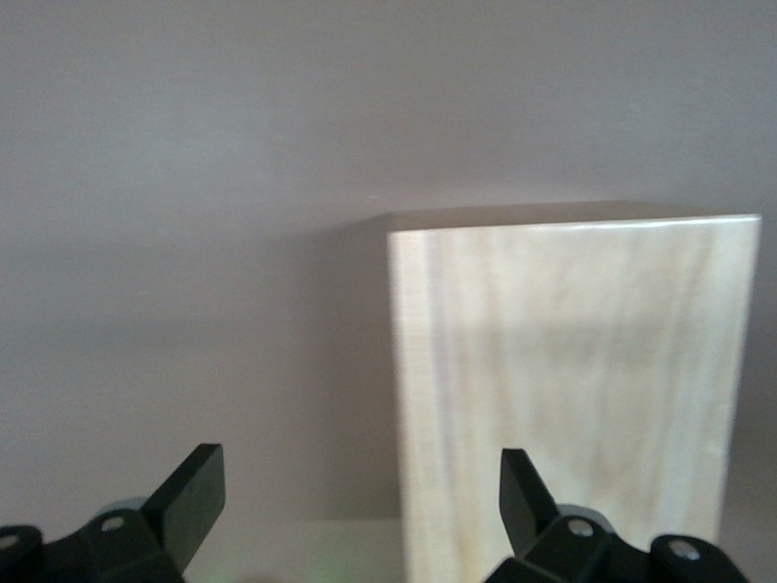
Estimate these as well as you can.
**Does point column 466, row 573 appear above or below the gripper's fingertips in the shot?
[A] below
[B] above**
A

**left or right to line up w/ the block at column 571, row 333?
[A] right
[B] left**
A

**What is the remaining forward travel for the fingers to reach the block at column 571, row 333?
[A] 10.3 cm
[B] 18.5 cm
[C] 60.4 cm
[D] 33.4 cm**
B

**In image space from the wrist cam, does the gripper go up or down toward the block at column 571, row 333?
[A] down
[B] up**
B

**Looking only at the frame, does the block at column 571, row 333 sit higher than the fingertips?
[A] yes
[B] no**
A

